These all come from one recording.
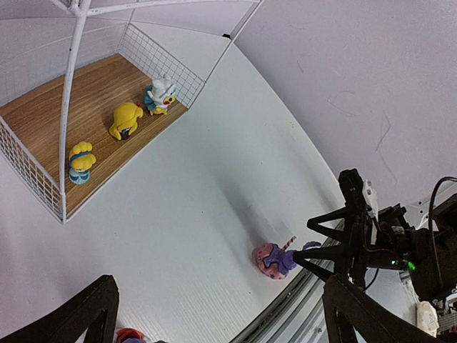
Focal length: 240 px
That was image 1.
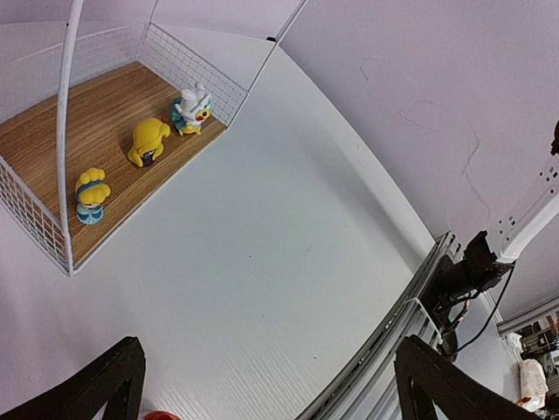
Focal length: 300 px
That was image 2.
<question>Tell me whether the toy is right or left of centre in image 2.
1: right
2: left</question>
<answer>2</answer>
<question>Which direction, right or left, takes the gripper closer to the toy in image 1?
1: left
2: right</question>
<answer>1</answer>
